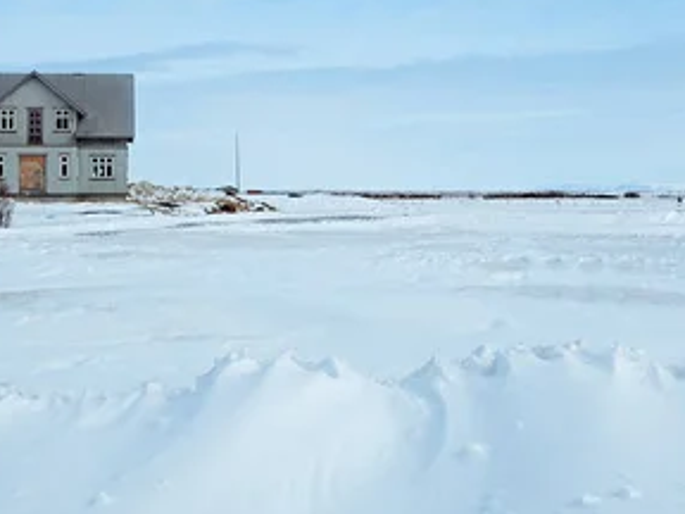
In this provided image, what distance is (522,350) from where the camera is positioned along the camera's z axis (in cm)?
885

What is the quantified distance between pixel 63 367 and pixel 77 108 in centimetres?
4761

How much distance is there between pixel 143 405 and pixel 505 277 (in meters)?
11.2

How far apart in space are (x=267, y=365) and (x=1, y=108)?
50.2 meters

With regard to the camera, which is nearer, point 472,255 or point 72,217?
point 472,255

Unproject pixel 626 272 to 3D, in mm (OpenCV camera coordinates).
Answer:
(4633, 249, 19356)

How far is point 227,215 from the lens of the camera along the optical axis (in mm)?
41367

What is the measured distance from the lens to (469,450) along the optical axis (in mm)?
7144

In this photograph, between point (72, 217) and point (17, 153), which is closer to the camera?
point (72, 217)

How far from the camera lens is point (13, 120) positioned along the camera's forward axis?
55.2m

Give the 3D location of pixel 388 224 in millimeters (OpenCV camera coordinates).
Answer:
(1449, -1027, 36696)

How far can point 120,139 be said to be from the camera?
56231mm

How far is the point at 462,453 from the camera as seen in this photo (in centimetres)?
713

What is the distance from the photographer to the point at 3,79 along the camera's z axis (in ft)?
186

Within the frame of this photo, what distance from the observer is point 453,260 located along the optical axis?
2121cm

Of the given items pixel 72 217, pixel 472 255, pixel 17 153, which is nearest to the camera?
pixel 472 255

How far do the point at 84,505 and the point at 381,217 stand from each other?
36909mm

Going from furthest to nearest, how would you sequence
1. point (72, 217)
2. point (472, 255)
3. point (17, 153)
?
point (17, 153) → point (72, 217) → point (472, 255)

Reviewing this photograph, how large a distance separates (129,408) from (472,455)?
90.0 inches

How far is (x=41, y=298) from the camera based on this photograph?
1473 cm

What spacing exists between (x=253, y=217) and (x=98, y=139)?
18653mm

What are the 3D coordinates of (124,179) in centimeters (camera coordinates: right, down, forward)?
(-1092, -389, 5653)
